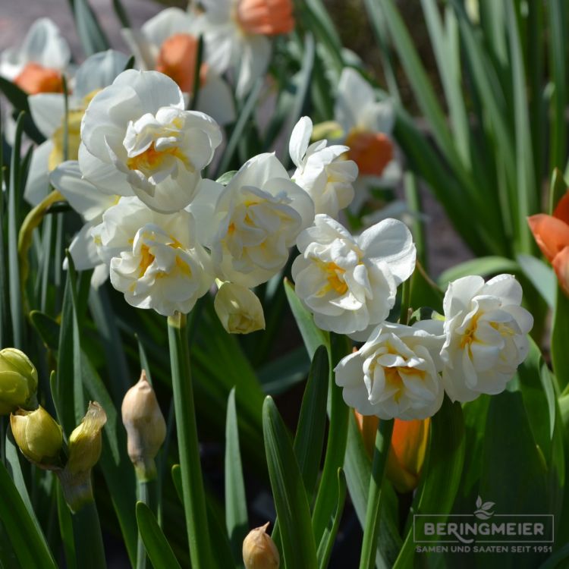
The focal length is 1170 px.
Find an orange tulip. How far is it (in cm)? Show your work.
Position in the image: (399, 449)
Edges: (356, 411), (418, 483)
Span in pixels = √((418 - 356)² + (483 - 411)²) = 95 px
Physical span ≈ 3.6 cm
Distance from the camera = focal length · physical span / span in pixels = 1170 · 3.6 / 95 = 44.3 cm
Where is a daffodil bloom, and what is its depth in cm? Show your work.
Position in the image: (70, 124)
Edges: (25, 196), (110, 49)
Span in pixels = √((110 - 25)² + (196 - 49)²) = 170 px
Physical span ≈ 8.3 cm
Distance from the camera = focal length · physical span / span in pixels = 1170 · 8.3 / 170 = 57.1 cm
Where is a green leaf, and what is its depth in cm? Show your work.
Position in the image: (313, 420)
Edges: (309, 501), (321, 346)
Span in pixels = √((321 - 309)² + (501 - 346)²) = 155 px
Physical span ≈ 5.4 cm
Distance from the camera = focal length · physical span / span in pixels = 1170 · 5.4 / 155 = 40.8 cm
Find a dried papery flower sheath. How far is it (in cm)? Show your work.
Position in the image: (143, 427)
Edges: (142, 370), (146, 479)
Span in pixels = √((146 - 142)² + (479 - 370)²) = 109 px
Physical span ≈ 3.7 cm
Distance from the camera = focal length · physical span / span in pixels = 1170 · 3.7 / 109 = 39.7 cm
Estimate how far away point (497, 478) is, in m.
0.44
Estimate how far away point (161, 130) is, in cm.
33.7
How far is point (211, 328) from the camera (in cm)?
63.3
